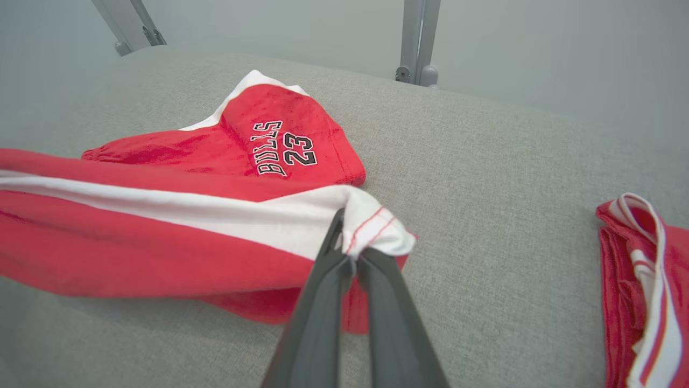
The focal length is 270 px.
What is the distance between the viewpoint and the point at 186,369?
18.1cm

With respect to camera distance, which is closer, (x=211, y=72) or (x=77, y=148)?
(x=77, y=148)

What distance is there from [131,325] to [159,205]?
135 mm

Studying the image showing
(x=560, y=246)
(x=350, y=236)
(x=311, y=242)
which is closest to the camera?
(x=350, y=236)

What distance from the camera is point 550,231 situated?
0.697 ft

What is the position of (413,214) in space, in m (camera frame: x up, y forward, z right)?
(-0.018, 0.229, 0.058)

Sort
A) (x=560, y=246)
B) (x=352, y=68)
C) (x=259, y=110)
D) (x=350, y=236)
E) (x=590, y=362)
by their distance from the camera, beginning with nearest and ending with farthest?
(x=350, y=236), (x=590, y=362), (x=560, y=246), (x=259, y=110), (x=352, y=68)

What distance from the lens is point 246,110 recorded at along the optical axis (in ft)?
0.886

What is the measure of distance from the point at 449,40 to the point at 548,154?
411 mm

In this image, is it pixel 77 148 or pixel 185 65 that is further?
pixel 185 65

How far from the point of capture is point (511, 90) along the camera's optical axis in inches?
22.48

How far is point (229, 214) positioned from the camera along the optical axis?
0.131 m

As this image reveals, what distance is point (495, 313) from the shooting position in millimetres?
181

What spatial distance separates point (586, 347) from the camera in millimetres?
165

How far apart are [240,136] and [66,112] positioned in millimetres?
374

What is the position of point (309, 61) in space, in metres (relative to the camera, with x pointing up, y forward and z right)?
(0.383, 0.766, -0.105)

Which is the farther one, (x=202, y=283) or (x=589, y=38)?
(x=589, y=38)

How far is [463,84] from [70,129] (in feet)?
2.419

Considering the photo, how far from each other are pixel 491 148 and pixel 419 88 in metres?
0.148

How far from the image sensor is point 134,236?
14.4 centimetres

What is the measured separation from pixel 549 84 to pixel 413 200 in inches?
19.93

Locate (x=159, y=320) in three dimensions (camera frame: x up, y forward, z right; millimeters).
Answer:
(-98, 201, -145)

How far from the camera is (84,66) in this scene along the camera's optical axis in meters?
0.832
